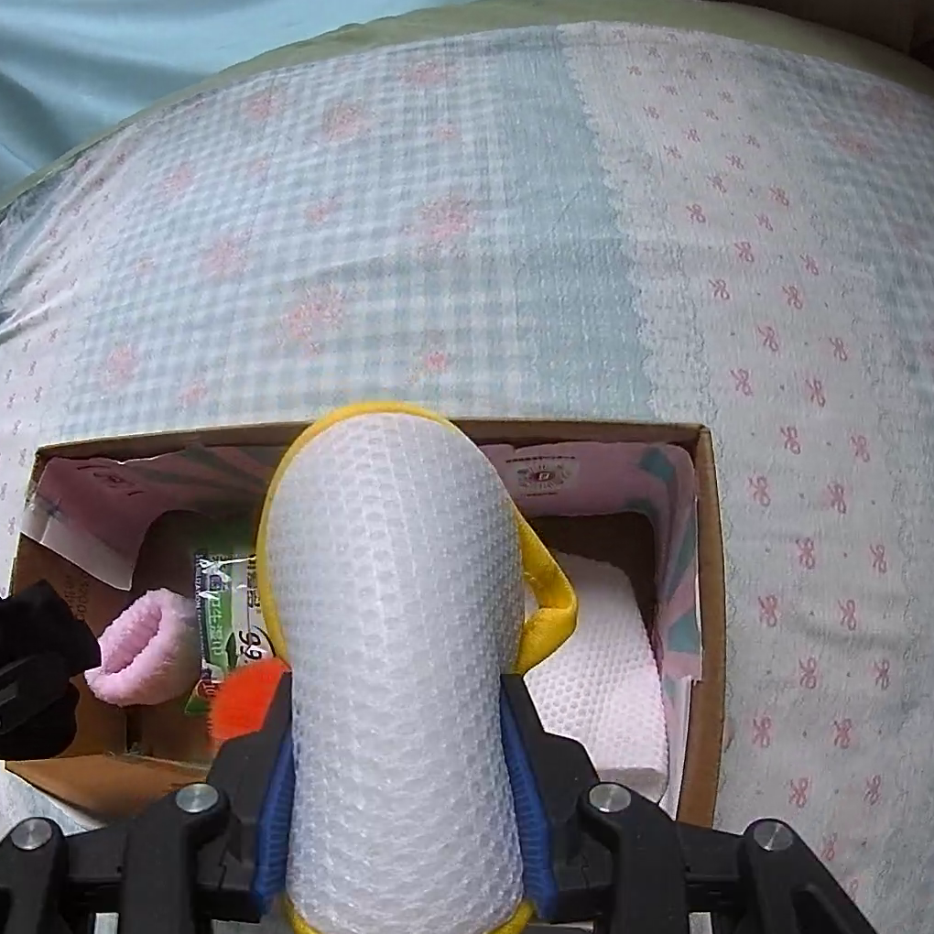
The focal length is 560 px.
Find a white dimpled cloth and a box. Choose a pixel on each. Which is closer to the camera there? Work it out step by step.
White dimpled cloth: at (388, 561), depth ≈ 9.6 cm
Box: at (109, 528), depth ≈ 30.0 cm
Compare the depths: 9.6 < 30.0
Answer: white dimpled cloth
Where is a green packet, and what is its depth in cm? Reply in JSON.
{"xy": [231, 624], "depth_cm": 26.5}
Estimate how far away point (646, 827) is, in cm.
6.8
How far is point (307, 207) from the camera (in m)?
0.36
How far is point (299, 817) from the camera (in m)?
0.08
